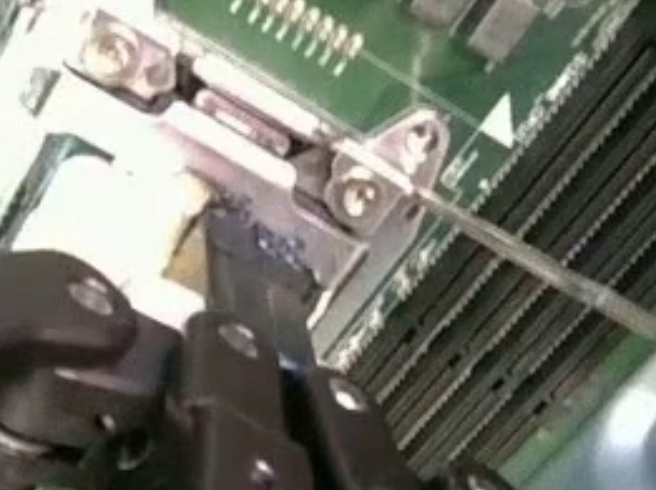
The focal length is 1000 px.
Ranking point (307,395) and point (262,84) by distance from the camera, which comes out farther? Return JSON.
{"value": "point (262,84)"}
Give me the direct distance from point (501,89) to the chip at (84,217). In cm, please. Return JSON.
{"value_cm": 7.1}
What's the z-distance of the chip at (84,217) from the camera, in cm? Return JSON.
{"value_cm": 16.3}
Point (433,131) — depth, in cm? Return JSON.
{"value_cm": 17.2}
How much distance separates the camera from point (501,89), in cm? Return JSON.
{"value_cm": 17.1}
